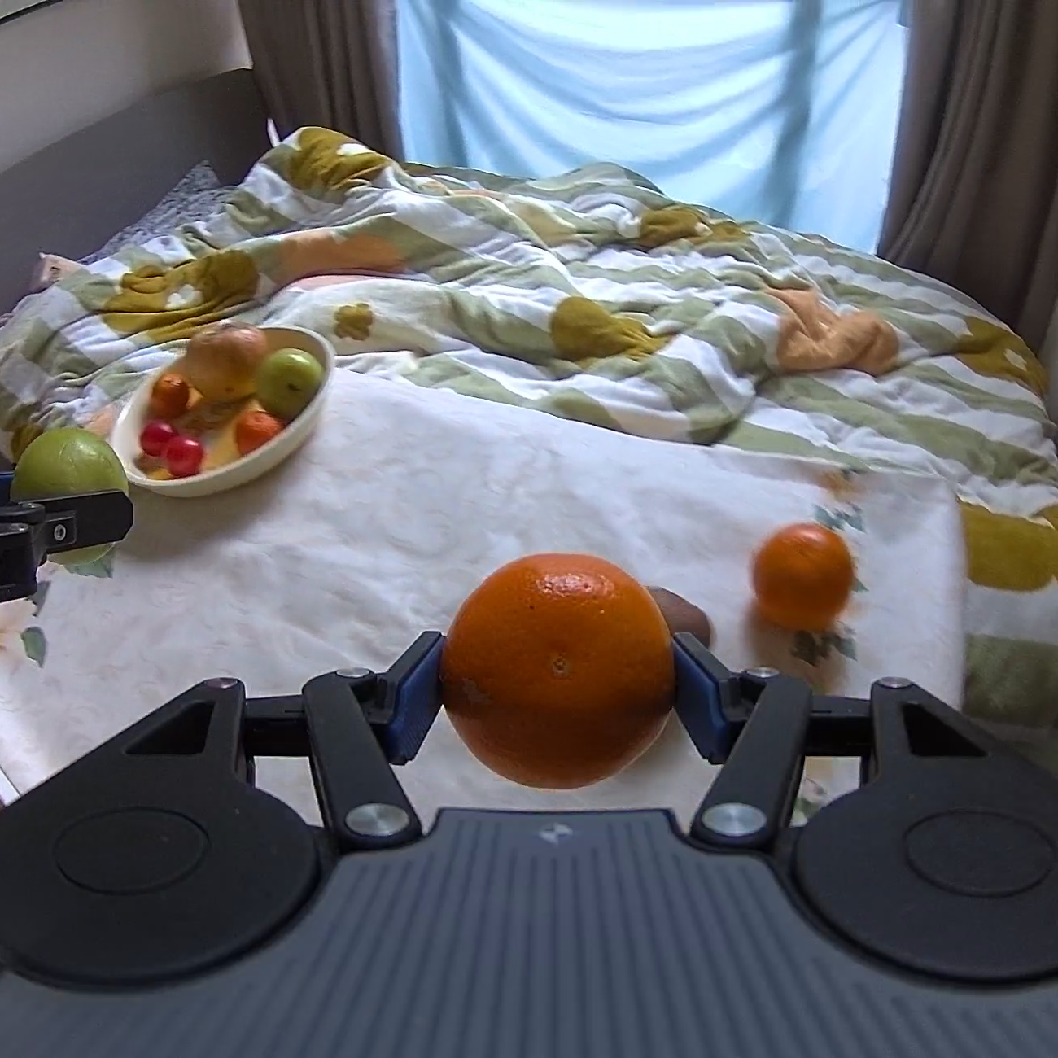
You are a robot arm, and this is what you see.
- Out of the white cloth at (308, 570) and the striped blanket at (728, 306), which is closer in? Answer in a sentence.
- Between the white cloth at (308, 570) and the striped blanket at (728, 306), the one more in the foreground is the white cloth.
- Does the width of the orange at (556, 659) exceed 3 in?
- No.
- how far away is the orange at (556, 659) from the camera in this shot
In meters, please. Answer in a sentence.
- The orange at (556, 659) sits 0.110 m from the camera.
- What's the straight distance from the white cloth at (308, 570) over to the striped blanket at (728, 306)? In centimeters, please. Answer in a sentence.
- The segment joining the white cloth at (308, 570) and the striped blanket at (728, 306) has a length of 66.5 cm.
